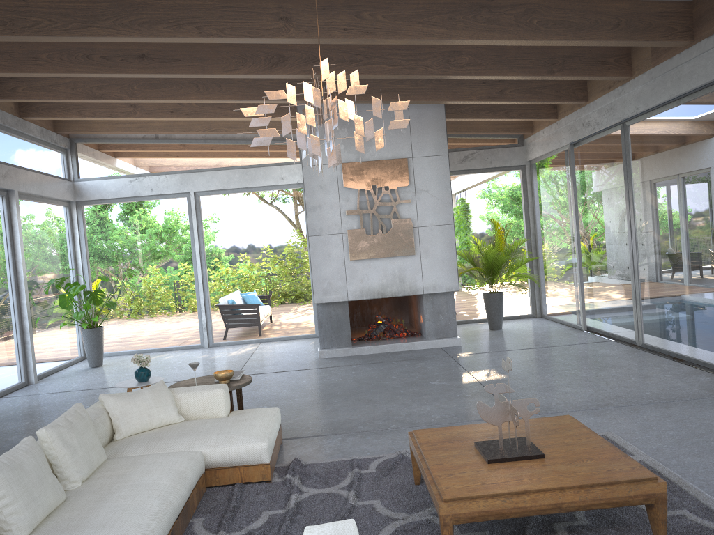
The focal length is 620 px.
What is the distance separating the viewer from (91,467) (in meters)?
3.61

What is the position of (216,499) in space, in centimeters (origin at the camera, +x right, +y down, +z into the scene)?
(-88, 146, 388)

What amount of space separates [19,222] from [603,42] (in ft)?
25.0

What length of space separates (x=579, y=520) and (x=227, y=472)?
219cm

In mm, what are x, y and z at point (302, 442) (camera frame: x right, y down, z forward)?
(-431, 1394, 4937)

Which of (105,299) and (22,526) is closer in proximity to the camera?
(22,526)

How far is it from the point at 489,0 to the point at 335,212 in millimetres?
3702

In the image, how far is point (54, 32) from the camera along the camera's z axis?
546 centimetres

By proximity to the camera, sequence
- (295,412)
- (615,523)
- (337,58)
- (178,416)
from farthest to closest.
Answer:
(337,58) > (295,412) > (178,416) > (615,523)

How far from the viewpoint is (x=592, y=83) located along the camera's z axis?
7.89 meters

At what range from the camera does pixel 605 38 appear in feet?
18.6

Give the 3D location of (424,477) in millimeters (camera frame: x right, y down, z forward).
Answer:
(352, 1098, 3230)

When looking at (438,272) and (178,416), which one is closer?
(178,416)

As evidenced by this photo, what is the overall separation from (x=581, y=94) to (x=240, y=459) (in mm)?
6464

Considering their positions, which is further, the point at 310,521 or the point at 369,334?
the point at 369,334

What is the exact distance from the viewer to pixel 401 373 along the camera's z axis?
718 cm

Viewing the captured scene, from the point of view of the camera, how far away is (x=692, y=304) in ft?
21.0

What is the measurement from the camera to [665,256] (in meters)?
6.83

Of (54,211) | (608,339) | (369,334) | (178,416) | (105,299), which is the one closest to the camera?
(178,416)

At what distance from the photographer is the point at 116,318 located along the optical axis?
10.6 metres

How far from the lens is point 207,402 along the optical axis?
4.79 meters

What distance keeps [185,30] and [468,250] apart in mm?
6613

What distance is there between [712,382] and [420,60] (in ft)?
14.3
